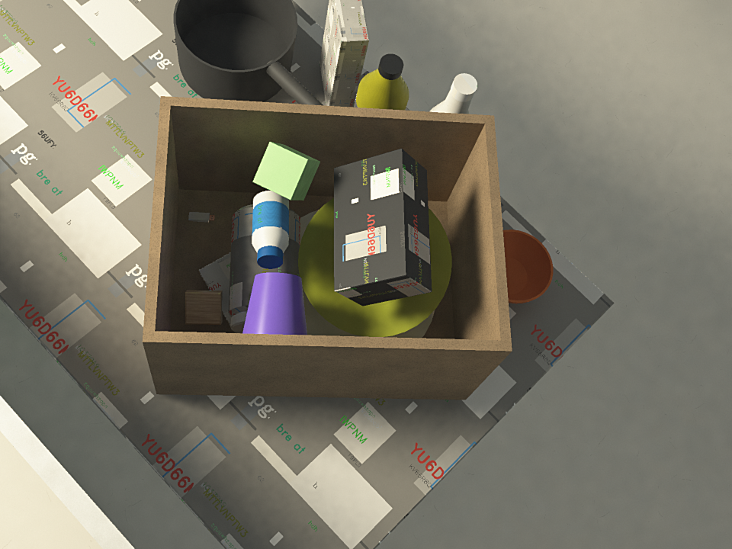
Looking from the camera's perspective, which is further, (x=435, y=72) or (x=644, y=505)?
(x=435, y=72)

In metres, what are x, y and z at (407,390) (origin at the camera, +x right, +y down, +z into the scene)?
(0.053, 0.147, 1.202)

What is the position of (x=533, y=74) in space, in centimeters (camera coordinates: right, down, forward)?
(44.3, -52.9, 250.9)

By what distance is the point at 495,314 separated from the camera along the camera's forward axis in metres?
1.08

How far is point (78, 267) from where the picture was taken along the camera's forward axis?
1246 mm

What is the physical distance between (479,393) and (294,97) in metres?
0.47

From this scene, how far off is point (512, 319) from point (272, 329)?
39.3cm

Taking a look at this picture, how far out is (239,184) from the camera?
1.29m

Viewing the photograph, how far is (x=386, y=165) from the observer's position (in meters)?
1.11

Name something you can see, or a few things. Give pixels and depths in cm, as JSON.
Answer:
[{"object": "pot", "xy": [239, 48], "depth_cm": 139.8}, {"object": "cube", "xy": [286, 171], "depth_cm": 110.5}]

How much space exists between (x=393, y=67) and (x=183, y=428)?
520mm

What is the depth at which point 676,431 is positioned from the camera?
219.4 cm

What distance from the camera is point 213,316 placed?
3.937 feet

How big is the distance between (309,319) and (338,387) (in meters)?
0.12

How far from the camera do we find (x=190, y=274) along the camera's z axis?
1260 millimetres

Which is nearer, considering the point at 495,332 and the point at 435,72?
the point at 495,332

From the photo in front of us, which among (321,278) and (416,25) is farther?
(416,25)

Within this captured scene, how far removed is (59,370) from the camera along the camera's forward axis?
2052 mm
